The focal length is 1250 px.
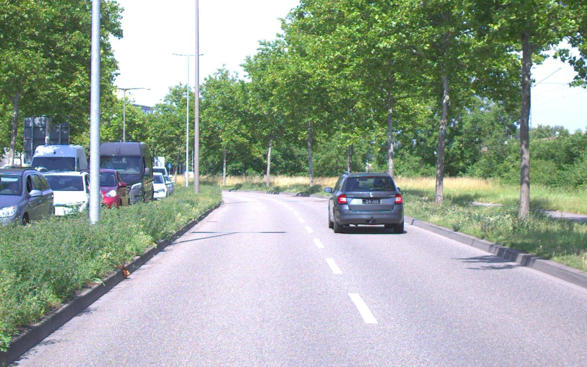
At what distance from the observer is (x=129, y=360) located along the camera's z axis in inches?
404

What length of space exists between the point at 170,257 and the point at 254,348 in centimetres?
1156

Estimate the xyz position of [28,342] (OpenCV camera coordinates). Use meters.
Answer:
(-2.11, 1.26, 9.95)

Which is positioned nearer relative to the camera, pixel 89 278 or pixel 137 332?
pixel 137 332

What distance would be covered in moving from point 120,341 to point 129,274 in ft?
19.1

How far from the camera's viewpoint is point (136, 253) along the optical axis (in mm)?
19141

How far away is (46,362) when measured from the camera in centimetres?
1015

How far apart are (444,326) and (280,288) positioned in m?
4.39

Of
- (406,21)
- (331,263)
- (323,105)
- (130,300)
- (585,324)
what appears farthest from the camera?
(323,105)

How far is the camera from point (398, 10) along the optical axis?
156 ft

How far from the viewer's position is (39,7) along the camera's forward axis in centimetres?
4278

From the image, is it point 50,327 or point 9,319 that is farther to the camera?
point 50,327

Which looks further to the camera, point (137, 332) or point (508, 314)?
point (508, 314)

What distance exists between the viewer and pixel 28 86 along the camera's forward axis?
56.0 meters

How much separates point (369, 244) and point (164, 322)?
13863 millimetres

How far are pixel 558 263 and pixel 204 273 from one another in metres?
5.30

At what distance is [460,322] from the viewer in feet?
42.3

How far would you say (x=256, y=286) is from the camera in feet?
55.3

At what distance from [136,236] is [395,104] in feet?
150

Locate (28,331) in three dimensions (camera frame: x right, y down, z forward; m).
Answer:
(-2.26, 1.25, 10.65)

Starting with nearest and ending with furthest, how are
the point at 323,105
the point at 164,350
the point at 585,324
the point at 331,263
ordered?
the point at 164,350
the point at 585,324
the point at 331,263
the point at 323,105

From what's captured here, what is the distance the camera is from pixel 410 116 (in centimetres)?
7466

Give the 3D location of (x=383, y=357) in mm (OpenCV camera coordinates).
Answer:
(752, 1451, 10502)
